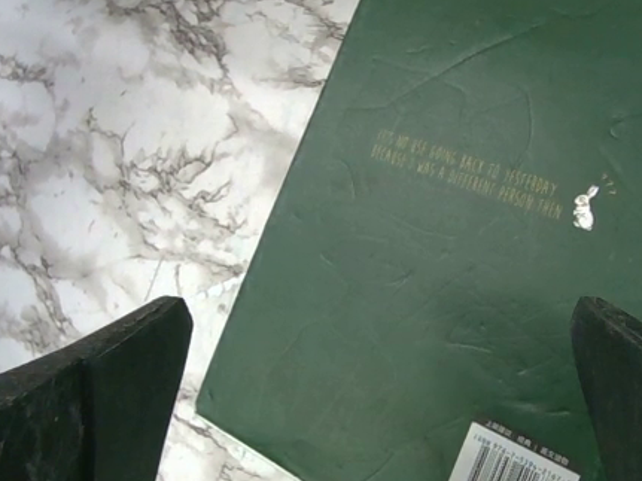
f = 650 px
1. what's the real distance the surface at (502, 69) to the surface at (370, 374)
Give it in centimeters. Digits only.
11.2
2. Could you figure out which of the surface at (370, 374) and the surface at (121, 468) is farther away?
surface at (370, 374)
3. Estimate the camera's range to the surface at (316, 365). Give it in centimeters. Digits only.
22.6
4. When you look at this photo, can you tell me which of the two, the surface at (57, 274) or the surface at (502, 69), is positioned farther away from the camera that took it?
surface at (57, 274)
